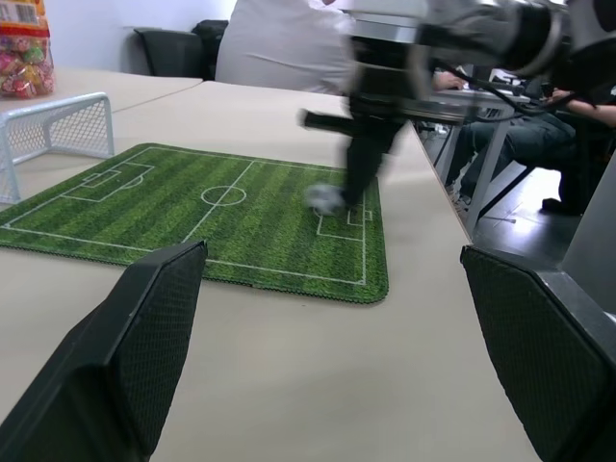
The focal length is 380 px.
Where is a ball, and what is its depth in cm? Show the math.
Location: (324, 198)
Endpoints: (306, 199), (343, 199)
Span in the image = 343 - 306 = 37 px
Real span: about 2.7 cm
Distance = focal length * real span / span in the image = 380 * 2.7 / 37 = 27.7 cm
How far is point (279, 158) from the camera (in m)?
0.38
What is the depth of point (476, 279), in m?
0.10
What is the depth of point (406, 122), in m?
0.26
